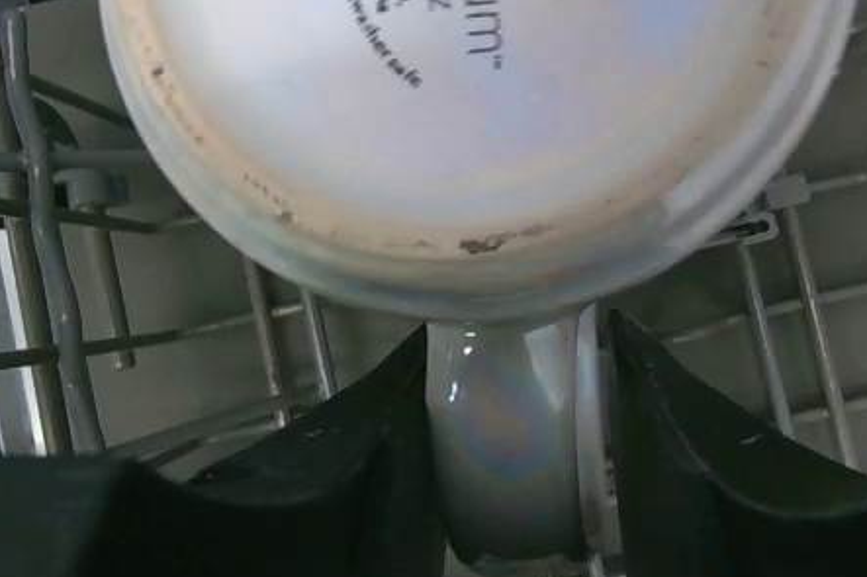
Input: Compute the depth of the mug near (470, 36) in camera coordinates. Report lengths in millimetres. Digits only.
Output: 89
Input: My fingers vs the mug: how far apart, left to right? Report lengths in millimetres. Digits only. Count right as positive.
Output: -7
